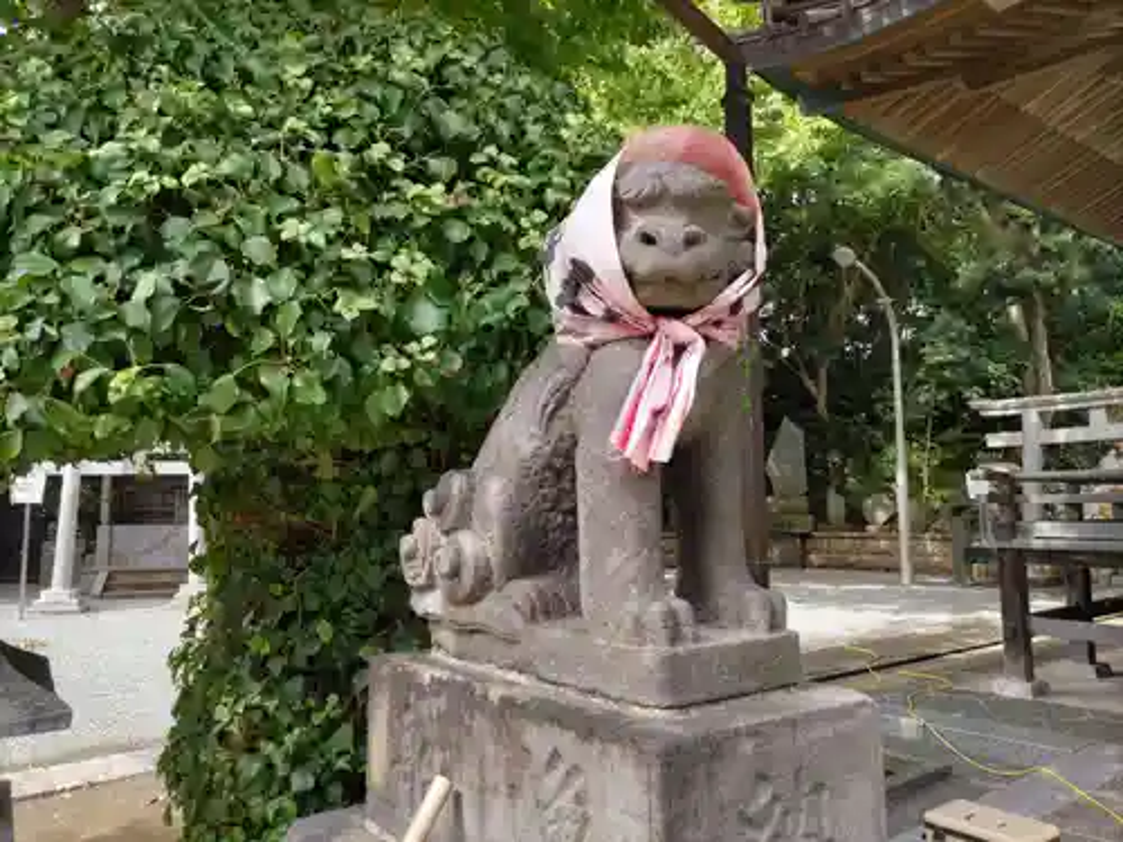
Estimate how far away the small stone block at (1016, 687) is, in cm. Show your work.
Edge pixels: (991, 686), (1047, 689)
True size ≈ 36.3 cm
Size in pixels = √((1047 - 991)² + (689 - 686)²) = 56 px
Focal length ≈ 930 px
Distance from the camera = focal length × true size / size in pixels = 930 × 36.3 / 56 = 602.8 cm
